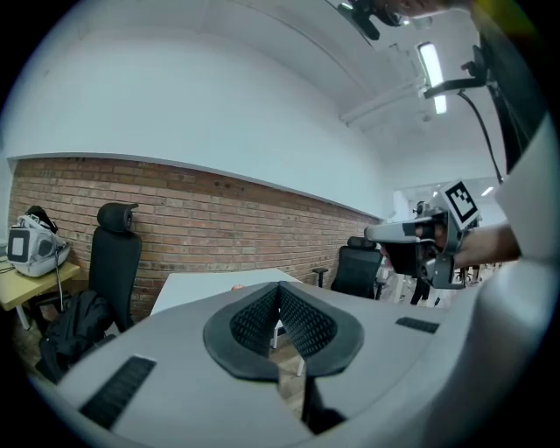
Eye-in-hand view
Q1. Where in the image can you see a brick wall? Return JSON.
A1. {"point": [219, 219]}

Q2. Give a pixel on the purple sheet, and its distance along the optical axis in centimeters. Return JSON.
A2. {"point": null, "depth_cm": null}

